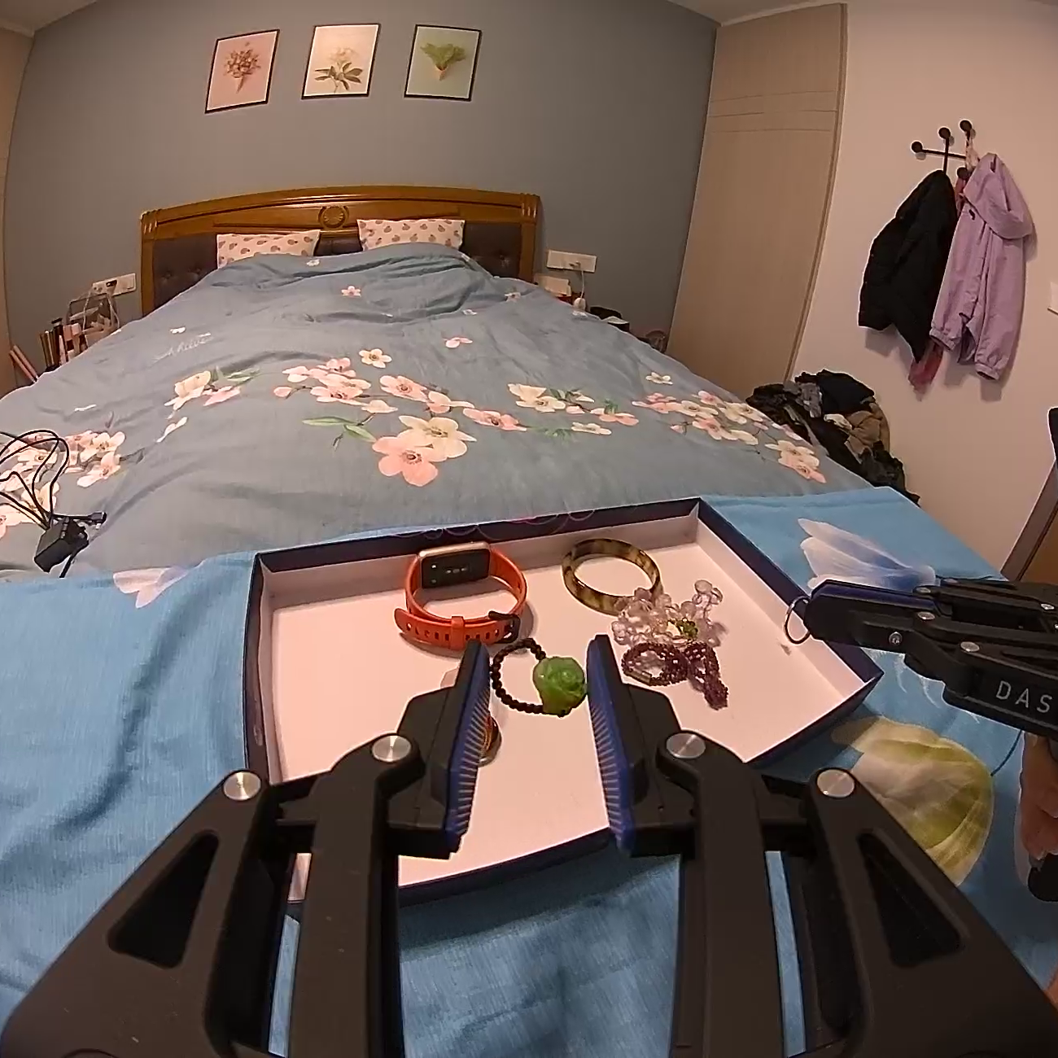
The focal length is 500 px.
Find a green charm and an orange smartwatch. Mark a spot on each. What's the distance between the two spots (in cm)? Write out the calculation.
Green charm: pixel (559, 677), depth ≈ 12.1 cm
Orange smartwatch: pixel (464, 563), depth ≈ 28.1 cm
Gap in the image plane ≈ 4.9 cm
Depth gap = 28.1 - 12.1 = 16.0 cm
Total distance = sqrt(gap in the image plane^2 + depth gap^2) = sqrt(4.9^2 + 16.0^2) = 16.7 cm
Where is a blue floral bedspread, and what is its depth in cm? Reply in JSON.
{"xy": [292, 402], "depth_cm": 55.7}
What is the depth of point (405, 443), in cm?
53.8
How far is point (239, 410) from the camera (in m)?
0.53
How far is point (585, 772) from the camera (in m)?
0.20
